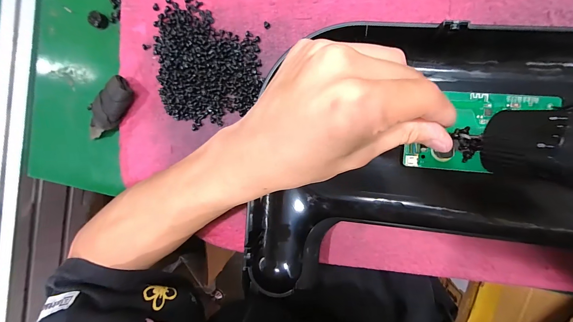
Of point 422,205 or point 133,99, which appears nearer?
point 422,205

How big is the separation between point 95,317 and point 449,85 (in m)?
0.335

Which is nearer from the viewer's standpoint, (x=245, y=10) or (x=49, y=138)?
(x=245, y=10)

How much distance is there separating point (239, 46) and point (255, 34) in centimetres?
1.7

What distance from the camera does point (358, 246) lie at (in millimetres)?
233

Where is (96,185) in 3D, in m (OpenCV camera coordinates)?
(-0.195, 0.025, 0.276)

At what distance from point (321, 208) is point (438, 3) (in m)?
0.189

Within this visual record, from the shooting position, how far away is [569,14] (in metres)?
0.202

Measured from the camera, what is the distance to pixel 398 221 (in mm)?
217

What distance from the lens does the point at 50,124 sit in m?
0.272

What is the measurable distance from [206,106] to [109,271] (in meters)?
0.167

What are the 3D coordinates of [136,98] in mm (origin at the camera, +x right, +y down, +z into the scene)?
(-139, -59, 250)

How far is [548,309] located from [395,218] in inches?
17.76

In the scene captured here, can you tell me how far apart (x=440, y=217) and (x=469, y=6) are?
0.549 ft

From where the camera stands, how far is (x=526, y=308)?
1.501ft

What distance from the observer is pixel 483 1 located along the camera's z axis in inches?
8.21

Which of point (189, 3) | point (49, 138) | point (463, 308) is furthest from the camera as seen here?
point (463, 308)

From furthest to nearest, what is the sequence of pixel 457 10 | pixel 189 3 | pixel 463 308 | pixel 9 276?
pixel 463 308, pixel 9 276, pixel 189 3, pixel 457 10

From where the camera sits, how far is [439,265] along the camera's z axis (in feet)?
0.737

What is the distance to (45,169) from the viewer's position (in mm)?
281

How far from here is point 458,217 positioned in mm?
210

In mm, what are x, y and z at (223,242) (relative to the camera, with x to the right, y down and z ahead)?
(-59, 77, 254)
